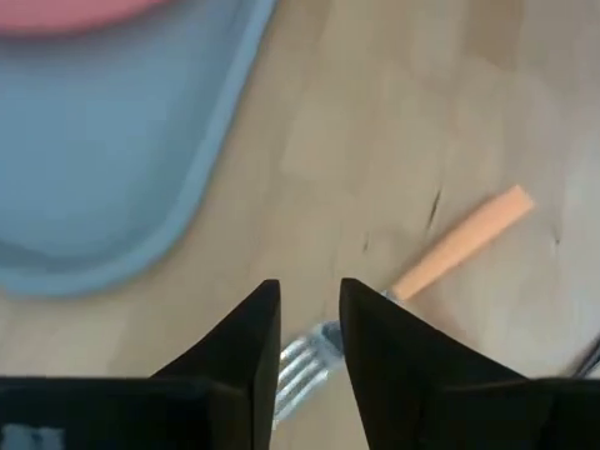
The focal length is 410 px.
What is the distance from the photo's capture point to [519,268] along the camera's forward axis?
0.883ft

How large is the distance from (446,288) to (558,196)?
0.120 m

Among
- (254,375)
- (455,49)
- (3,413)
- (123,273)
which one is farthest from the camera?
(455,49)

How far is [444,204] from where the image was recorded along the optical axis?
266 millimetres

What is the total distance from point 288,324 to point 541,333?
6.42 inches

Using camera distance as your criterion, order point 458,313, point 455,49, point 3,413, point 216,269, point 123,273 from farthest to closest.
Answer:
point 455,49, point 458,313, point 216,269, point 123,273, point 3,413

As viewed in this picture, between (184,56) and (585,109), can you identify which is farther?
(585,109)

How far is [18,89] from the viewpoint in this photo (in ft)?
0.665

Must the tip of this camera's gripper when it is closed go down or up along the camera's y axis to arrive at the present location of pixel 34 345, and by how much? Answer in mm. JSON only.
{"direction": "down", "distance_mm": 35}

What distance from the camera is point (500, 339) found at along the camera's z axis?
0.250 metres

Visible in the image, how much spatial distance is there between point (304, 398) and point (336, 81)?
0.194m

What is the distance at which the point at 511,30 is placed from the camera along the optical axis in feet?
1.094

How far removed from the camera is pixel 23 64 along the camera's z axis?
8.15 inches

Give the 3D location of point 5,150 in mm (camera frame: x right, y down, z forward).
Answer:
(-149, -38, 193)

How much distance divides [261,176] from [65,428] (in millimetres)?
204

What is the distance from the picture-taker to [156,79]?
0.229 m

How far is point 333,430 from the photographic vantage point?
0.204m

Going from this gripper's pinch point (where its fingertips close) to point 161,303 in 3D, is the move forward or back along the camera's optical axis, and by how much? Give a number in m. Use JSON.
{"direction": "forward", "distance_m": 0.087}

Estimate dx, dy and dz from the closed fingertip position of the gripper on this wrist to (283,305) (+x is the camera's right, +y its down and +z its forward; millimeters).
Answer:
(-11, 23, 106)

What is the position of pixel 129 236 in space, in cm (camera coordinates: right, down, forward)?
(-8.5, 0.6, 19.4)

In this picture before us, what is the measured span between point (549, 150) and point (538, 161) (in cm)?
1.6

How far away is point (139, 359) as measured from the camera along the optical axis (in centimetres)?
18.6

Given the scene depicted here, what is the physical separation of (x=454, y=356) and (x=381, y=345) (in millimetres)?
12

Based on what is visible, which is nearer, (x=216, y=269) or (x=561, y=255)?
(x=216, y=269)

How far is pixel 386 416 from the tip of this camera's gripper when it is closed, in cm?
4.1

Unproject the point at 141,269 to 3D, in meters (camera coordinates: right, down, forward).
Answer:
(-0.073, 0.020, 0.180)

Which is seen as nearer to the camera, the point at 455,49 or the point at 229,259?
the point at 229,259
